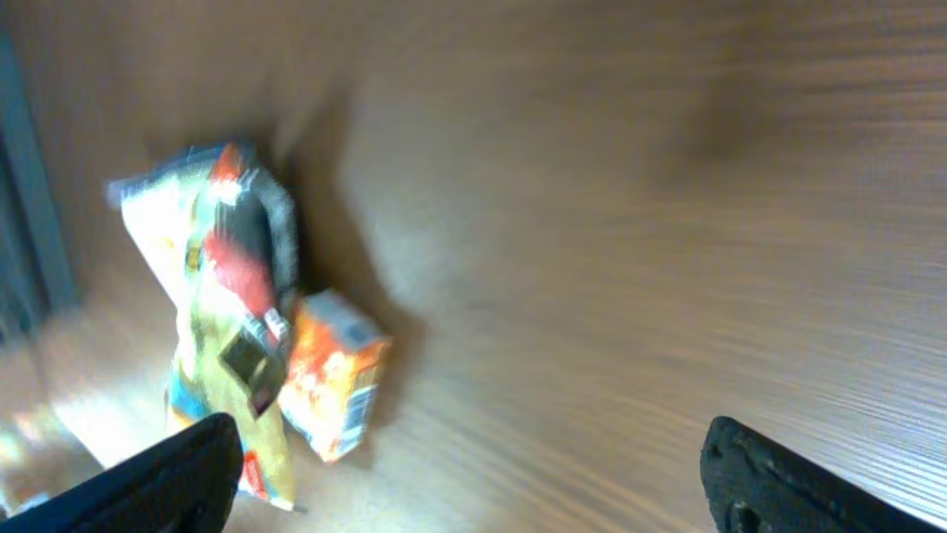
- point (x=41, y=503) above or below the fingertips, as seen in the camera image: below
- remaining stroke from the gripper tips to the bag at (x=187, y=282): 16.3 centimeters
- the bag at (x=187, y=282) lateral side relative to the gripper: left
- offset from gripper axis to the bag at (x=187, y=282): left: 15.7 centimeters and down: 4.7 centimeters
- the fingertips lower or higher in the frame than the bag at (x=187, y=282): lower
